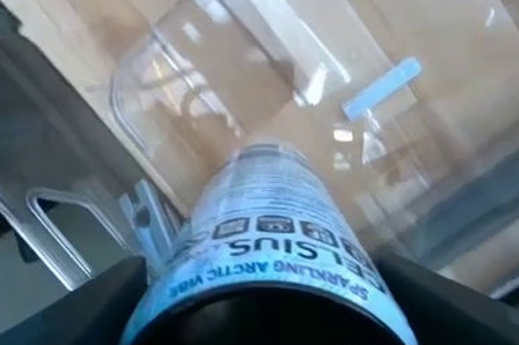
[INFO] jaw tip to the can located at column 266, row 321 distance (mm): 41
